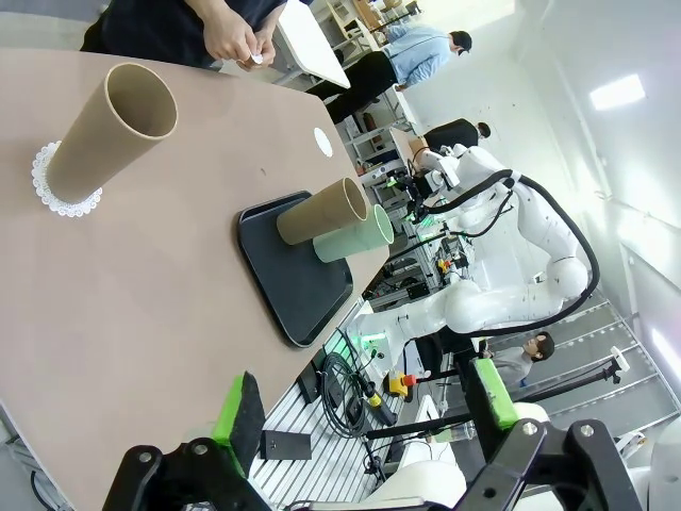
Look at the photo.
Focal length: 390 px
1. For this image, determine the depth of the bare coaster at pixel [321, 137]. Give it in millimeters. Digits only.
1104
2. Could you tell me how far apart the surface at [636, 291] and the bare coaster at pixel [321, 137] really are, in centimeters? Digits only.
420.4
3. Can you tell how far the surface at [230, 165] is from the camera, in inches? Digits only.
26.0
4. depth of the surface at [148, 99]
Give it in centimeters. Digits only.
33.3
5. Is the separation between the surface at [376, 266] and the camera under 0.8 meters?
No
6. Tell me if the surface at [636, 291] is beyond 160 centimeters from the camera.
Yes
